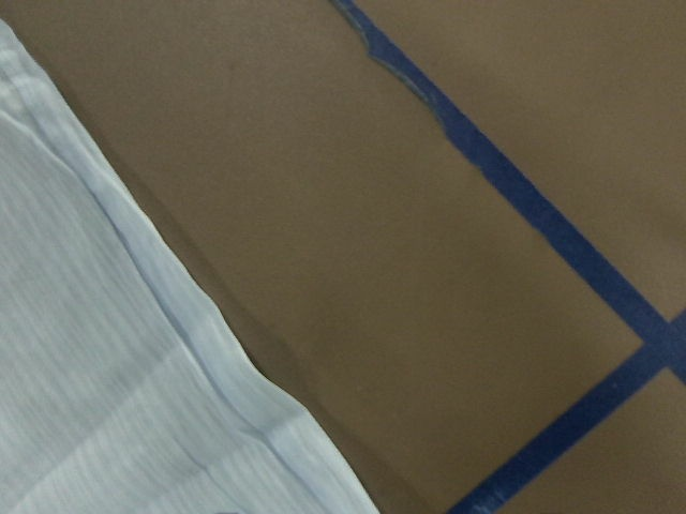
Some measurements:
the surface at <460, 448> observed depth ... 17.0 centimetres.
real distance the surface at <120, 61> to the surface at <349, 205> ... 10.7 centimetres.
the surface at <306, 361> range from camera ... 17.9 centimetres.
